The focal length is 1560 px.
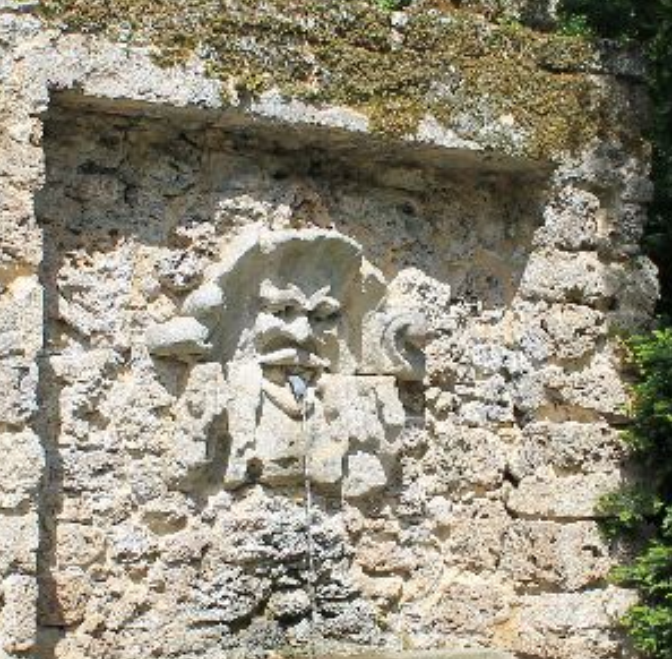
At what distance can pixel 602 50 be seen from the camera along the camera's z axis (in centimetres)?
610

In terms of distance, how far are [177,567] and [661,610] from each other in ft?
5.75

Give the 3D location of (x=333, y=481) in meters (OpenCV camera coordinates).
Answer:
(-0.01, 0.54, 5.60)

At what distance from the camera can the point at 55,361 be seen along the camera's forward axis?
5.14 meters

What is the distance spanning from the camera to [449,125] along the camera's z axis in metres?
5.64

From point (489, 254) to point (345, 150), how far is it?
756 millimetres

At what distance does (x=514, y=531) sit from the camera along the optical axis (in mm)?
5927

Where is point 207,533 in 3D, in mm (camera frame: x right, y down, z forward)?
(-448, 708, 5402)

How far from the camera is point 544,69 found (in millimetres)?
5958

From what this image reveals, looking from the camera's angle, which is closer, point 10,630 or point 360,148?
point 10,630

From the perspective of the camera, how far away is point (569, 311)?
19.6 ft

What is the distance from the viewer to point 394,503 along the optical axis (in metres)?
5.82

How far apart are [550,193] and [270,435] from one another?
4.75 feet

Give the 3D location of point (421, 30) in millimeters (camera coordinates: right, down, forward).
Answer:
(310, -1083, 5677)

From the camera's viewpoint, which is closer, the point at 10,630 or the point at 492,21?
the point at 10,630

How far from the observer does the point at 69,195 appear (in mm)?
5223

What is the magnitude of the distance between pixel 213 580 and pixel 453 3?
2.33 meters

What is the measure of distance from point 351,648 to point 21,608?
4.55 ft

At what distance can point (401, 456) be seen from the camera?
19.2 ft

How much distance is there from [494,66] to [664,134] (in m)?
1.08
